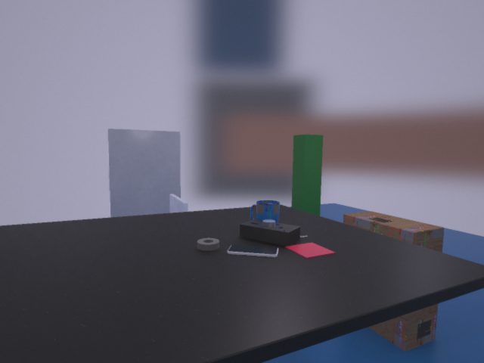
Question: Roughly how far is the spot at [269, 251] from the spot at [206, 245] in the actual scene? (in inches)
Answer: 7.5

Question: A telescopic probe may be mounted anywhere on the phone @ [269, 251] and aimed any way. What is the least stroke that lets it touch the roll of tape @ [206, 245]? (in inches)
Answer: 1.4

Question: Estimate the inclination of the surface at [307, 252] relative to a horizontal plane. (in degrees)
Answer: 0

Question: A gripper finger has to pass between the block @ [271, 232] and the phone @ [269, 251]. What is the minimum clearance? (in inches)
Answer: 2.1

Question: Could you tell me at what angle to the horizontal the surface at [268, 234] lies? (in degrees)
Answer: 90

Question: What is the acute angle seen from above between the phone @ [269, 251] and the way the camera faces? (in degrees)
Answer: 80

